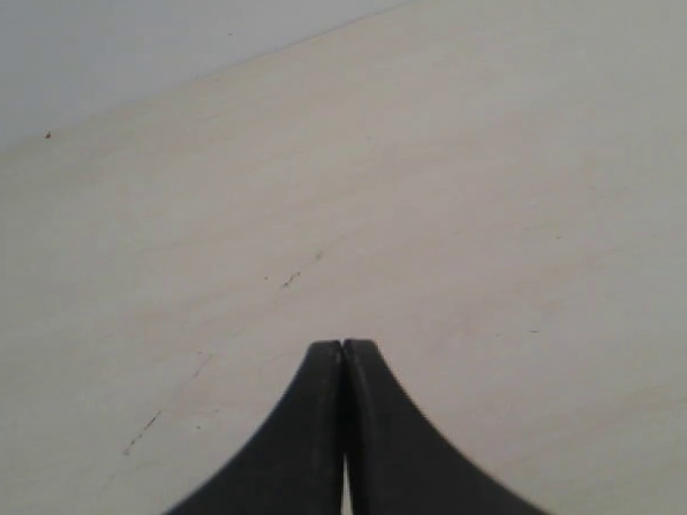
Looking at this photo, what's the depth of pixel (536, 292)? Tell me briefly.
About 30.7 centimeters.

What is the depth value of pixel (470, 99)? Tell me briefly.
44.8 centimeters, roughly.

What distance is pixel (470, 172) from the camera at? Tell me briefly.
Somewhere near 38.8 centimeters.

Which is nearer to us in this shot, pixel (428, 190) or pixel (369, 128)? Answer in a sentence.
I'd say pixel (428, 190).

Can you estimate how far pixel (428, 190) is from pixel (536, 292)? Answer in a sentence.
It comes to 11.2 centimeters.

